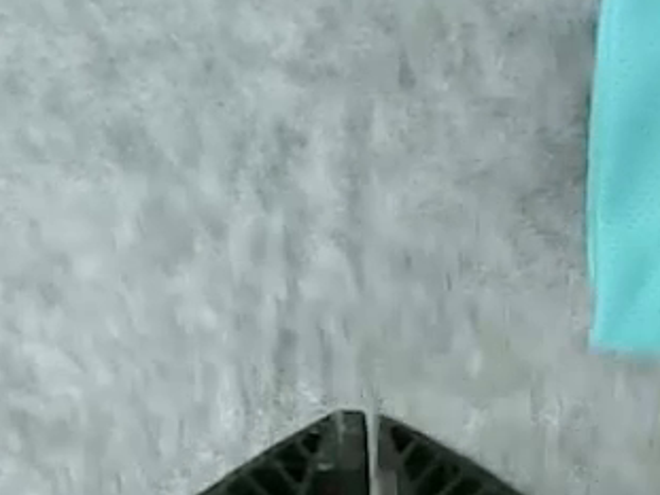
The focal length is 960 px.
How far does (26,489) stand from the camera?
0.658 ft

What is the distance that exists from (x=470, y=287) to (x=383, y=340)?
20 mm

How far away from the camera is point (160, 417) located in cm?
19.2

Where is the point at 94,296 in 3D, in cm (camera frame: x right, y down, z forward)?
(-4.5, 0.9, 18.7)

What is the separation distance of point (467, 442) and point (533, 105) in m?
0.066

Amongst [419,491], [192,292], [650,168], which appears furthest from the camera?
[192,292]

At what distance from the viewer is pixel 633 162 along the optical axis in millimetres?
161

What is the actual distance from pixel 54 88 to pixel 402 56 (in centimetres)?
6.2

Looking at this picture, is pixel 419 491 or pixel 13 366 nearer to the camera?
pixel 419 491

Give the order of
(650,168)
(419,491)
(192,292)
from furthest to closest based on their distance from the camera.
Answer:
(192,292) → (650,168) → (419,491)

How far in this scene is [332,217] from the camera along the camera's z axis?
17.8cm

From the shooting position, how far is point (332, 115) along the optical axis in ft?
0.569

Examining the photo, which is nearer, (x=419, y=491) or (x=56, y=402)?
(x=419, y=491)

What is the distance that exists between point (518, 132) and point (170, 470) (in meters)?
0.096

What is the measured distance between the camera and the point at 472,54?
0.168m

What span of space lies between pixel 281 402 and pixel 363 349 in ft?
0.065

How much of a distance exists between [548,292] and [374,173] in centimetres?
3.9

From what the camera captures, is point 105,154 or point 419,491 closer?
point 419,491

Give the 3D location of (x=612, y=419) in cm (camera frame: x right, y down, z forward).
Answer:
(5.5, 3.3, 18.3)

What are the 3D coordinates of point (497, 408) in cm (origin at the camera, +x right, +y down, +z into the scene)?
(3.3, 3.1, 18.4)

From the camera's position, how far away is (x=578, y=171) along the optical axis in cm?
17.1

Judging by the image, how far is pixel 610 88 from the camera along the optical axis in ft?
0.525

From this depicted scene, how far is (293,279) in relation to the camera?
18.2cm
